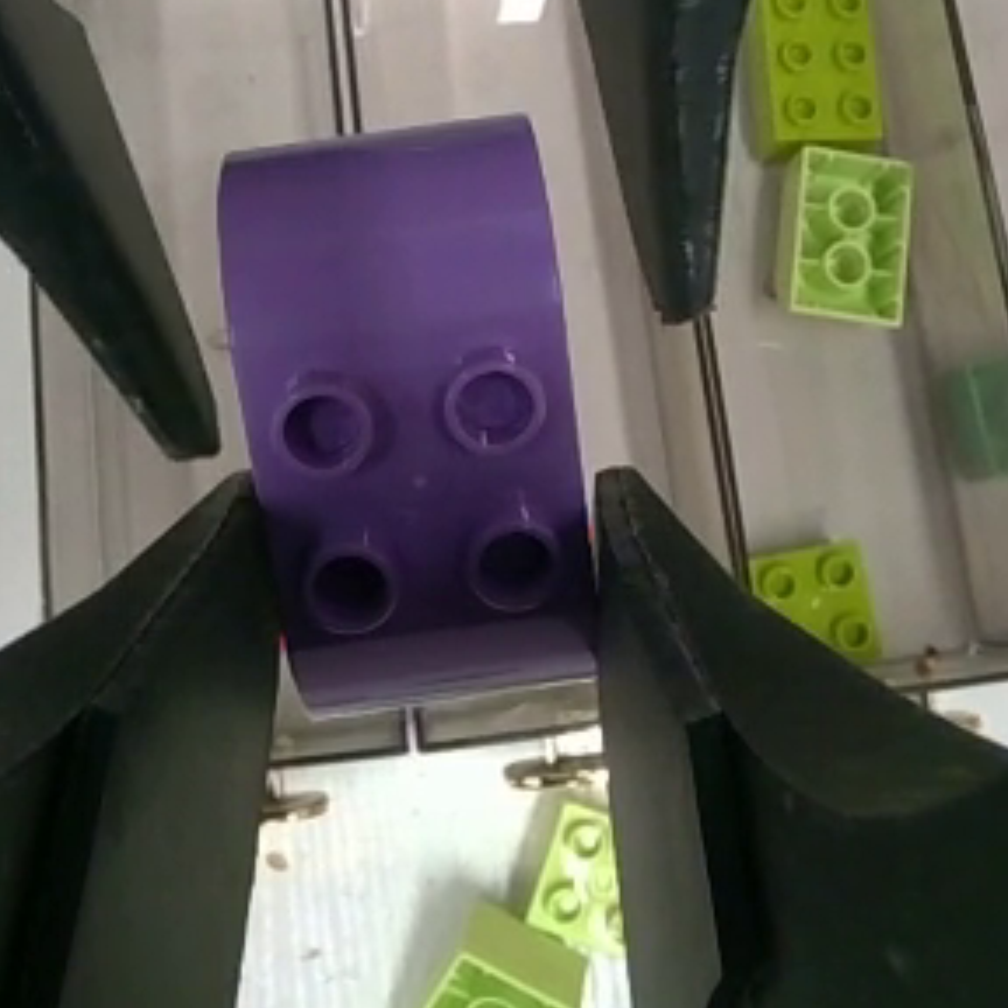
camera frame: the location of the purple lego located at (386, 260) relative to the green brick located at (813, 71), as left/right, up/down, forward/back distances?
left: 0.101 metres, down: 0.065 metres, back: 0.261 metres
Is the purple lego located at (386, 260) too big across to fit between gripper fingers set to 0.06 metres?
no
